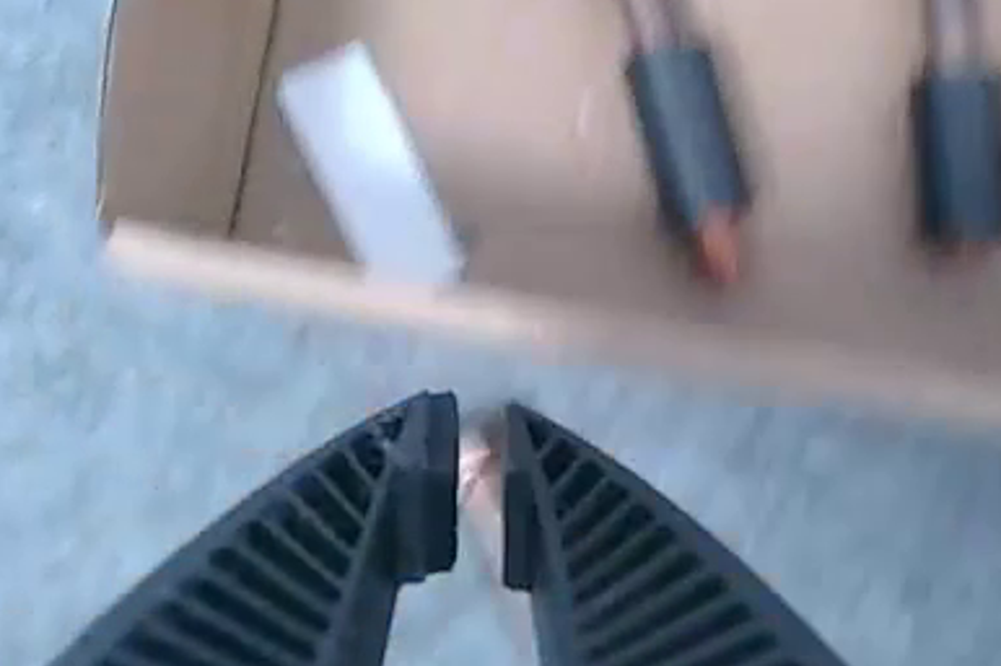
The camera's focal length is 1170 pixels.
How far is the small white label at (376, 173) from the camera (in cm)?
22.5
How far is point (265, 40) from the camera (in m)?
0.230
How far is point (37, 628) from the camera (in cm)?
21.7
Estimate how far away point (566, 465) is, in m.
0.120
